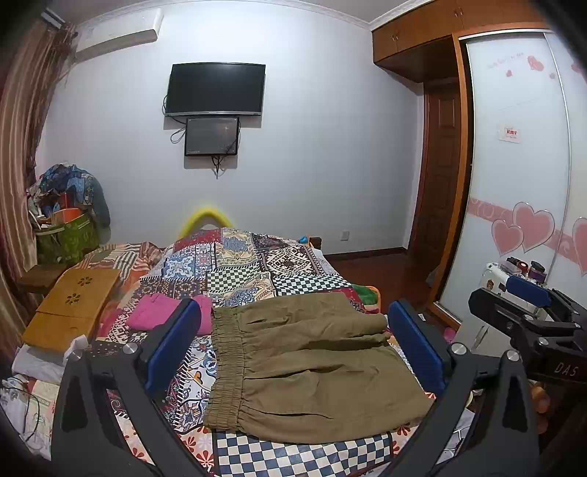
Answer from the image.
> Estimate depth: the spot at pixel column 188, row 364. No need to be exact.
Estimated at 0.38 metres.
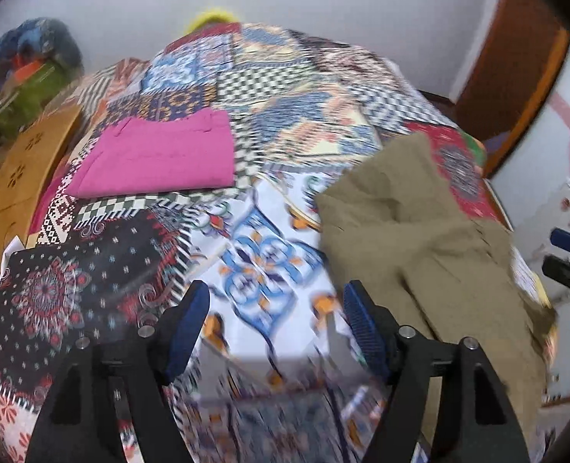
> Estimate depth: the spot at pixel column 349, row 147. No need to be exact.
Estimated at 0.26 metres.
